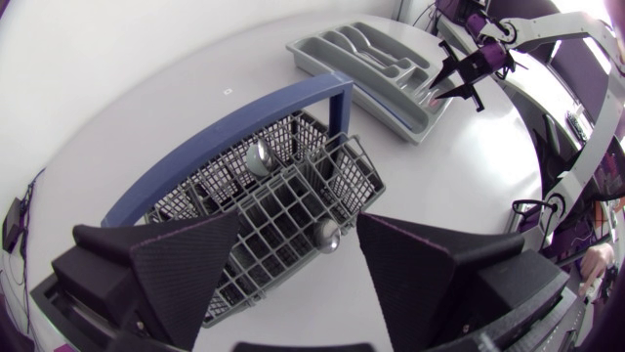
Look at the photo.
Prompt: Determine whether point (304, 124) is located at a distance greater than 18in from the camera. Write 1 for yes and 0 for no.
Response: 0

Prompt: Between the spoon at (327, 233) and point (304, 124), how far is it?
Response: It's about 5.6in.

Prompt: From this vantage point, how far off is the spoon at (327, 233)?
Response: The spoon at (327, 233) sits about 6.4in away.

Prompt: I'm trying to figure out if point (440, 14) or point (352, 70) is closer to the camera. Which?
Response: Point (352, 70).

Prompt: Say the depth of point (411, 209).
Response: Estimated at 12.4in.

